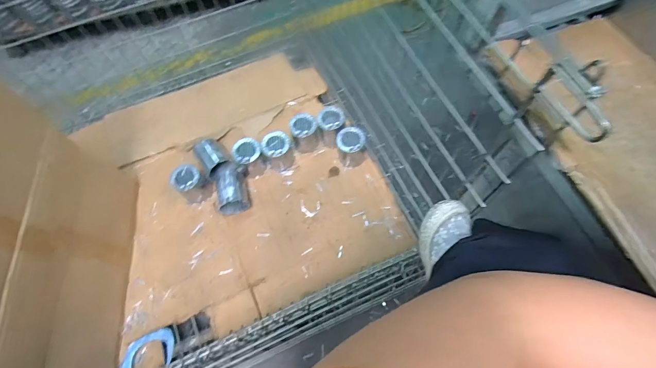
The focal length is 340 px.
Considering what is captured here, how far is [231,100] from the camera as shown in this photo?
4.118 ft

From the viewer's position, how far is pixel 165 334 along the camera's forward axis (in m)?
0.94

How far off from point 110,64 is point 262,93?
1.633ft

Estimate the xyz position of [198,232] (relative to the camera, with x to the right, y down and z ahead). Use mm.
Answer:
(-399, 150, 1054)

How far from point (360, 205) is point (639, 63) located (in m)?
0.72

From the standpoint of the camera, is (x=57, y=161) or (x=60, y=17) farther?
(x=60, y=17)

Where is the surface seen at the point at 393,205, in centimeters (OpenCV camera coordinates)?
(20.1, 6.7, 104.8)

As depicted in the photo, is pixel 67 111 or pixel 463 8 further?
pixel 67 111

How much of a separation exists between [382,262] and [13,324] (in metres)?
0.72

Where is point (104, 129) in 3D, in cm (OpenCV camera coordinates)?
(-74.5, -18.3, 114.2)

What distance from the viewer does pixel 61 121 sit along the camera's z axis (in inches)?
48.85

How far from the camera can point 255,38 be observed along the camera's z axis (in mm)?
1480

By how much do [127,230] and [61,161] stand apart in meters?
0.33

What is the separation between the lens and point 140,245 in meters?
1.04

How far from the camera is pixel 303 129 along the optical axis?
1063mm

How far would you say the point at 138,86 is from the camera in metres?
1.23

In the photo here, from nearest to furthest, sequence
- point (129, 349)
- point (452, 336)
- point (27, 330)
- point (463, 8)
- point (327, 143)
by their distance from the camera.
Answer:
point (452, 336)
point (463, 8)
point (27, 330)
point (129, 349)
point (327, 143)

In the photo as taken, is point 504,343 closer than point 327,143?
Yes

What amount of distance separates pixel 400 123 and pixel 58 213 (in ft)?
2.69

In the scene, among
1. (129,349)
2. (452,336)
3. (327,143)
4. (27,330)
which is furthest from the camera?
(327,143)

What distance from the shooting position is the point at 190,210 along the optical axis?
3.530 ft

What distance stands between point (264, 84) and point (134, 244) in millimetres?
691

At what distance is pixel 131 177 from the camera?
109.5cm
